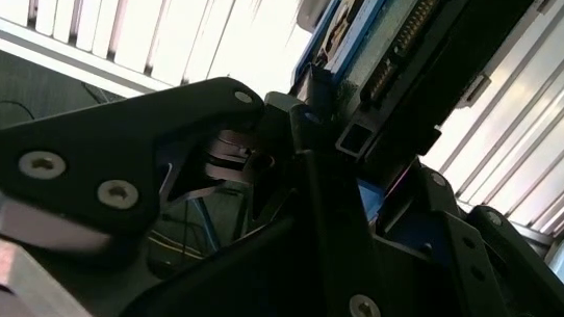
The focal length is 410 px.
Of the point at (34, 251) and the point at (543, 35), the point at (543, 35) is lower.
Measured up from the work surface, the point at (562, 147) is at 0.0 cm.
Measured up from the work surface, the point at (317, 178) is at 34.3 cm.
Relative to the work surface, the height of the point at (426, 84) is 31.9 cm.
